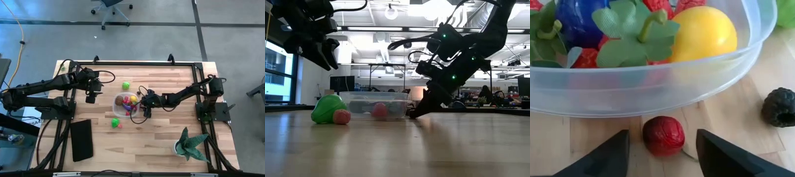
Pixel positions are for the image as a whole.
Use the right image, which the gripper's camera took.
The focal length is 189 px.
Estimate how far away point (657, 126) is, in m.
0.100
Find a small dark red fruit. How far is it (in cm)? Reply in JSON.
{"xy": [663, 135], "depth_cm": 9.8}
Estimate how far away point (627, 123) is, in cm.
11.7
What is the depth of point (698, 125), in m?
0.122
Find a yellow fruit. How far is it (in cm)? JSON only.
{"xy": [703, 33], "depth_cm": 9.3}
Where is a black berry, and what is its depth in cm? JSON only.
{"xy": [784, 107], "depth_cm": 11.4}
